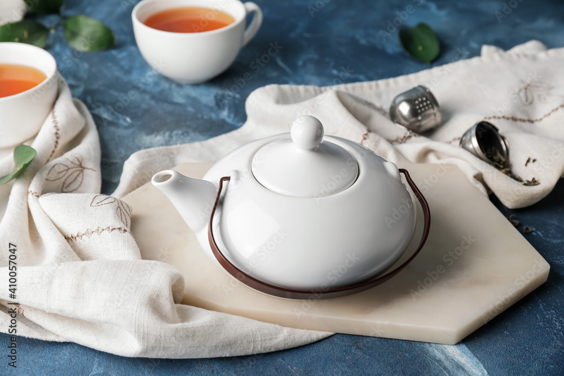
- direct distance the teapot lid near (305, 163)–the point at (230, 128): 24.0 cm
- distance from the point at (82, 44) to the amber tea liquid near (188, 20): 13.6 cm
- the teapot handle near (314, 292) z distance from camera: 49.0 cm
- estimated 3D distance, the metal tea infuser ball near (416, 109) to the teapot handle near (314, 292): 25.6 cm
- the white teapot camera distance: 48.3 cm
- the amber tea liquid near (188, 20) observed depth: 76.0 cm
